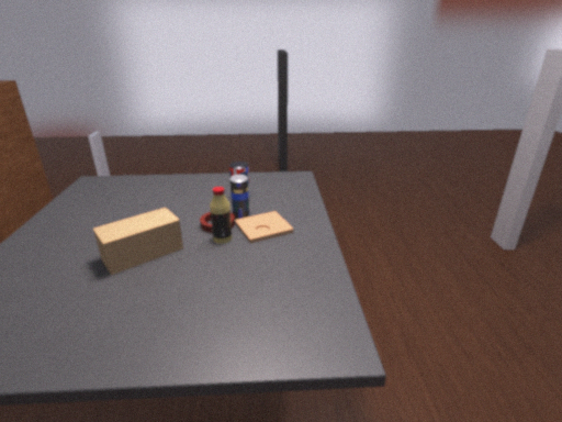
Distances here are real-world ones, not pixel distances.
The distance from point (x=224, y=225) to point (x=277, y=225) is 0.16 m.
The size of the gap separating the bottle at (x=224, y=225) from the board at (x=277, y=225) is 0.03 m.
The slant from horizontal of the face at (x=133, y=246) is 90°.
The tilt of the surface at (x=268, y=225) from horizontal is 5°.
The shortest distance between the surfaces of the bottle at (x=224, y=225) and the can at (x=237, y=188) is 0.08 m.
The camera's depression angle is 27°.
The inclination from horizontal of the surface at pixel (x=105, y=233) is 1°.
